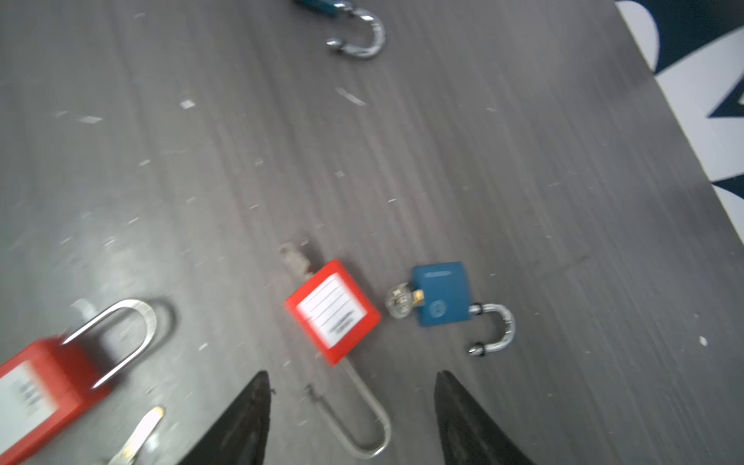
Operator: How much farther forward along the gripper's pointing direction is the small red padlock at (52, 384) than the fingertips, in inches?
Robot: 0.8 inches from the fingertips.
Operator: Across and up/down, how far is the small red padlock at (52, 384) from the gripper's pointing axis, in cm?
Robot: You'd move 14.5 centimeters to the left and 3.0 centimeters down.
